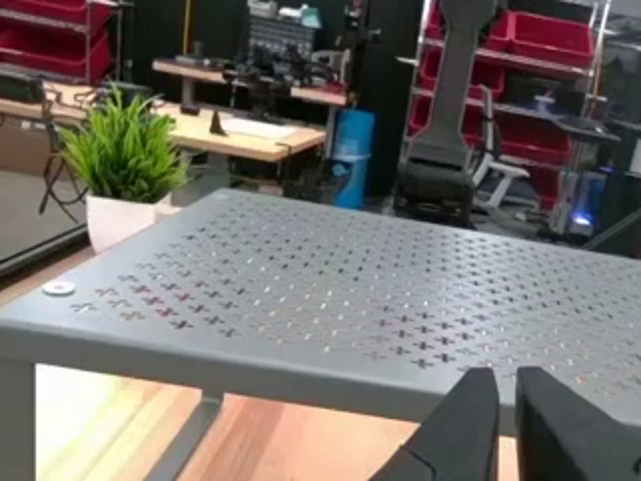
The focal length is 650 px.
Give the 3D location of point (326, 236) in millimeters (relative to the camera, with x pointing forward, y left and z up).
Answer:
(350, -5, 2)

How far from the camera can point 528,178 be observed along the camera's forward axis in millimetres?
3480

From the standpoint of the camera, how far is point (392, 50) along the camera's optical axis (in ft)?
12.120

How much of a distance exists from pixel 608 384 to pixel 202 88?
3.797 meters

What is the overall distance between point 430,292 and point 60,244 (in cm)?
56.0

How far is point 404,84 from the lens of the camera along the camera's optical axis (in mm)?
3713

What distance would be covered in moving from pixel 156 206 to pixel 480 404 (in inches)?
25.85

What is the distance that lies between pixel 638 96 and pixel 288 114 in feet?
6.307

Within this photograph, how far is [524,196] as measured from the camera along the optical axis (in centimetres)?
349.8

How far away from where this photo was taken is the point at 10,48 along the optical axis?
13.374ft

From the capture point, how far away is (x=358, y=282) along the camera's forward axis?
11.24 inches

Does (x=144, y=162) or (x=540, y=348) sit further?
(x=144, y=162)

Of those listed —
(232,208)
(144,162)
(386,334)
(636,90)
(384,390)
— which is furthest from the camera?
(636,90)

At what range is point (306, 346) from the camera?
8.53 inches

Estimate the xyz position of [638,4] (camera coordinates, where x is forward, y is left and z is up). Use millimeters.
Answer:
(3550, -1826, 1375)

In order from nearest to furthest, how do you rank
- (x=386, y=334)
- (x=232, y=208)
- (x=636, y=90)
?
(x=386, y=334) → (x=232, y=208) → (x=636, y=90)

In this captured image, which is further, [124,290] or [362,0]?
[362,0]

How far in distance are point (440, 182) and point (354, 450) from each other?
1.188 feet

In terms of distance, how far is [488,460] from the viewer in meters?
0.069

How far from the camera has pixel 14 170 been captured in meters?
4.035

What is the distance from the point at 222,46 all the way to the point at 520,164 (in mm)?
1778

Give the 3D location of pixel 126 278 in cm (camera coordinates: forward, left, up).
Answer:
(25.8, 7.0, -1.5)

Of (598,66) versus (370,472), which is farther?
(598,66)
